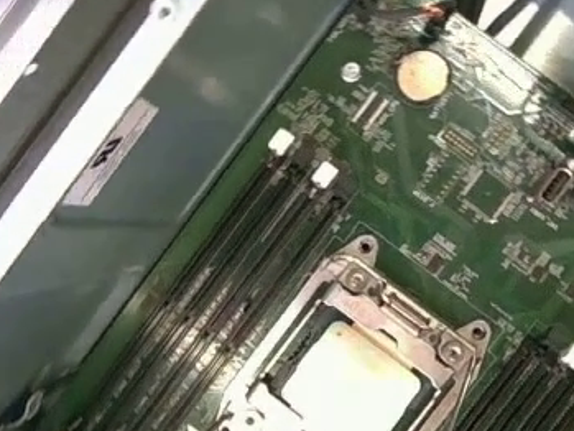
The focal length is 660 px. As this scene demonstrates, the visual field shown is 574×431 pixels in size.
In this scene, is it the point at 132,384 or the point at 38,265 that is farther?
the point at 132,384

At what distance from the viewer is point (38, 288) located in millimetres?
175

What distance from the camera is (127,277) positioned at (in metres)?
0.253

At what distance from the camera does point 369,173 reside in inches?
10.18

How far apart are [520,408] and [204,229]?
0.468 ft

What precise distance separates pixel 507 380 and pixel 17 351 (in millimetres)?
176

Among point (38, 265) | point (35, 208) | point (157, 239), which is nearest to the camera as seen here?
point (35, 208)

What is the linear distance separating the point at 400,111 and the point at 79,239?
13.9 centimetres

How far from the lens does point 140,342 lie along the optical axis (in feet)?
0.860

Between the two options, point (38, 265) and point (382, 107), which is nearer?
point (38, 265)

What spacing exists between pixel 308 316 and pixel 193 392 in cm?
5.6

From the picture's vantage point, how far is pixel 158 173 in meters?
0.197

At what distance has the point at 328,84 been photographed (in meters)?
0.261

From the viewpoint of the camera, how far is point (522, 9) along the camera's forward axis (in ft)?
0.885

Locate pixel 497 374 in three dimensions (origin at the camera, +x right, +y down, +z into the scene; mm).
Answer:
(83, 62, 252)

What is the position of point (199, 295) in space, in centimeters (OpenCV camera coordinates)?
(-3.4, 3.2, 25.9)

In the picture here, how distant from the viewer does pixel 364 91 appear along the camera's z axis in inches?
10.21

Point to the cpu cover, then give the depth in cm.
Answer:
(400, 308), 25.0 cm
